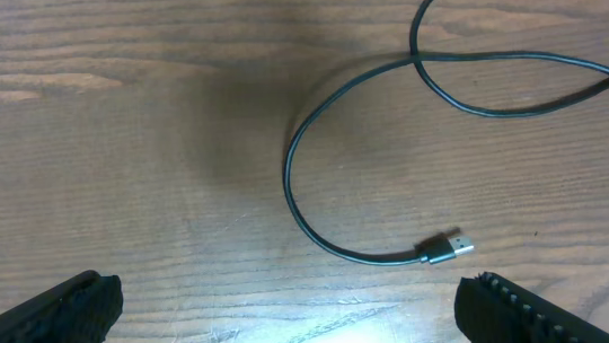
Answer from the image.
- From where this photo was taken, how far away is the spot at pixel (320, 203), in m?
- 0.257 m
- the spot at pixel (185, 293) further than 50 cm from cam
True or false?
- false
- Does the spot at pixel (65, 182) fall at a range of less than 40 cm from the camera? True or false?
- true
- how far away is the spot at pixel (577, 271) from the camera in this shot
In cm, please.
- 25.9 cm
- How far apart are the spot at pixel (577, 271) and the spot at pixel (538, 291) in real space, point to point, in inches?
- 1.2 in
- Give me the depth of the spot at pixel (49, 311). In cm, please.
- 7.0 cm
